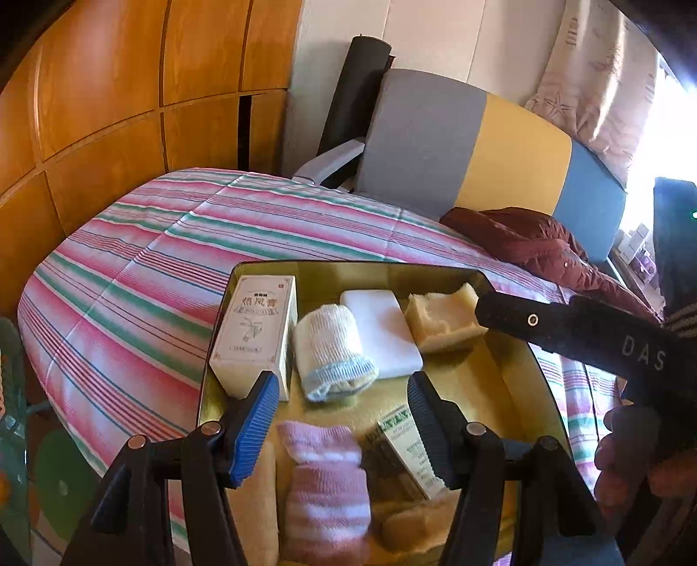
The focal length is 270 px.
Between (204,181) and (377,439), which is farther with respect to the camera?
(204,181)

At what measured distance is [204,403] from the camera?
151 millimetres

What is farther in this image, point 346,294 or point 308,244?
point 308,244

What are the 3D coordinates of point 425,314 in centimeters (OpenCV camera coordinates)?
(7.7, 0.9, 24.1)

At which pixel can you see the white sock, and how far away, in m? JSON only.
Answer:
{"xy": [330, 353], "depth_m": 0.192}

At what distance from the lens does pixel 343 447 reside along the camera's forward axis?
6.53 inches

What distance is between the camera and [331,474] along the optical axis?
136mm

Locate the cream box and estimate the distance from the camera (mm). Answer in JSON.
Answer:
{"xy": [255, 330], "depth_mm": 187}

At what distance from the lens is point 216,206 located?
402 mm

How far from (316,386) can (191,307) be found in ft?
0.56

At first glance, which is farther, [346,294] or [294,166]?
[294,166]

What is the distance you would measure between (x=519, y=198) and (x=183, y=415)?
1.07 meters

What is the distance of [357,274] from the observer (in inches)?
10.75

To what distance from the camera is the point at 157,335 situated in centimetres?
22.5

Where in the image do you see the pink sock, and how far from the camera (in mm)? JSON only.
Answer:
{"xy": [324, 483], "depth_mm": 130}

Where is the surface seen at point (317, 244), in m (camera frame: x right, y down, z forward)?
(-0.034, -0.081, 0.357)

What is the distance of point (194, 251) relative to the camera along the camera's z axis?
31.6 cm

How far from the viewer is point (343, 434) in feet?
0.59

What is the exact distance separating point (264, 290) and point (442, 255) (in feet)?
0.92

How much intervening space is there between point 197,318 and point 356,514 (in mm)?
229
